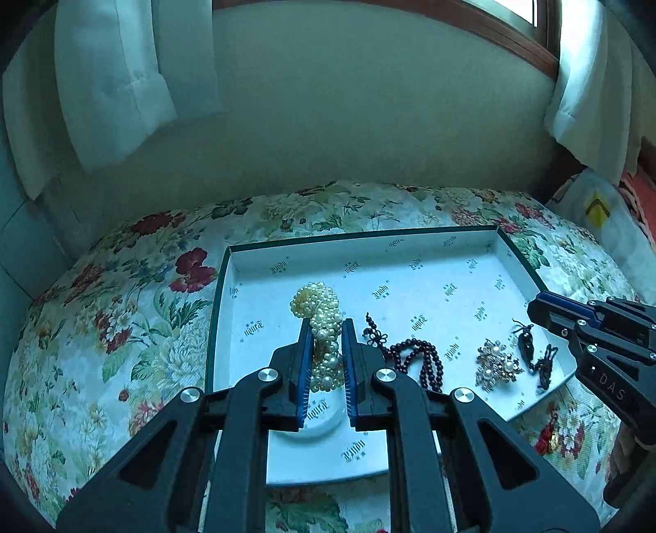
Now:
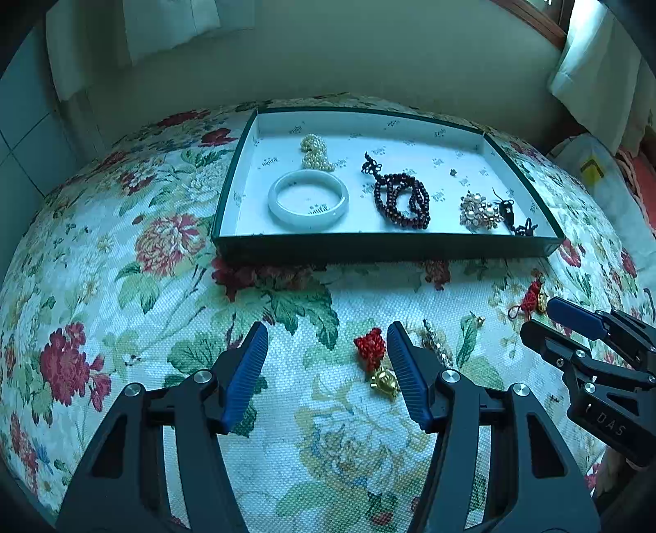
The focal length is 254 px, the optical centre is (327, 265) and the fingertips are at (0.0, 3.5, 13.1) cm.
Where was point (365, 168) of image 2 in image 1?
[366, 339]
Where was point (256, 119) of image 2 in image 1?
[231, 259]
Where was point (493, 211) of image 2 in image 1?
[513, 364]
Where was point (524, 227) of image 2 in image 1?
[544, 360]
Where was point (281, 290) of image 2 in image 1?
[289, 503]
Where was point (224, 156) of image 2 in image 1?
[201, 313]
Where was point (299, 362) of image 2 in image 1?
out of view
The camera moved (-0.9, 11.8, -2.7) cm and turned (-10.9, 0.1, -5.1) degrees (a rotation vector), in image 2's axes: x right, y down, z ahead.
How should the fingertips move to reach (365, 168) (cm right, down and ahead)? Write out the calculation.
Match in image 1: (366, 339)
Lens distortion: small
Corrected for the turn = (366, 339) rotated by (10.9, -0.1, 5.1) degrees = (360, 292)
Shift in y = 292 - 168 = 124 px
Pixels from centre = 292 - 265 = 27 px
Depth = (focal length * move down - pixels from centre * move ahead) / shift = (254 * 11.8 - 27 * (-2.7)) / 124 = (2997.2 - (-72.9)) / 124 = 3070.1 / 124 = 24.8 cm
Right of the camera: about 3.9 cm
Down from the camera: about -10.0 cm
From the fingertips = (right, down, depth) - fingertips = (3.9, -10.0, 24.8) - (0.0, 3.5, 13.1) = (3.9, -13.5, 11.7) cm
Would the fingertips close on that exact spot? no
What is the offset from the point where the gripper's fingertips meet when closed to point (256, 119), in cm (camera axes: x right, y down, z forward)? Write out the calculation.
Match in image 1: (231, 259)
Lens distortion: too large to triangulate
Estimated depth: about 26.2 cm
Right of the camera: about -8.6 cm
Down from the camera: about -17.6 cm
From the fingertips = (right, down, depth) - fingertips = (-8.6, -17.6, 26.2) - (0.0, 3.5, 13.1) = (-8.6, -21.1, 13.1) cm
Would the fingertips close on that exact spot? no
